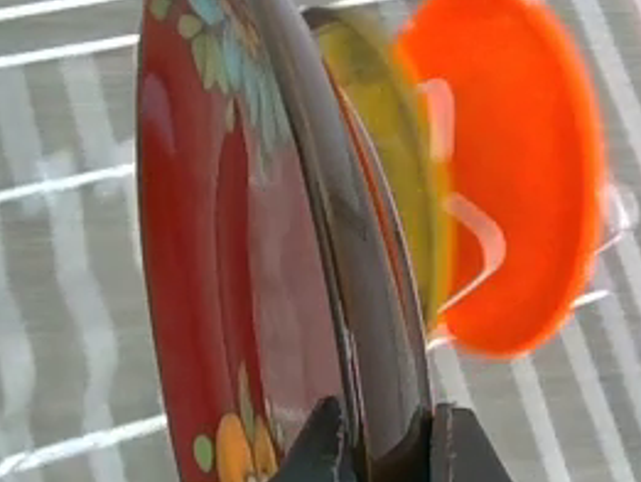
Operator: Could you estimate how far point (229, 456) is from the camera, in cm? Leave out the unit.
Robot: 22.5
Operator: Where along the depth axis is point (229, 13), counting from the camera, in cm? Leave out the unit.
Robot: 15.6
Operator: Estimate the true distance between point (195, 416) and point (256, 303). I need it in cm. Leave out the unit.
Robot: 5.8
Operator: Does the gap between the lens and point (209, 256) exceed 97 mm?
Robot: Yes.
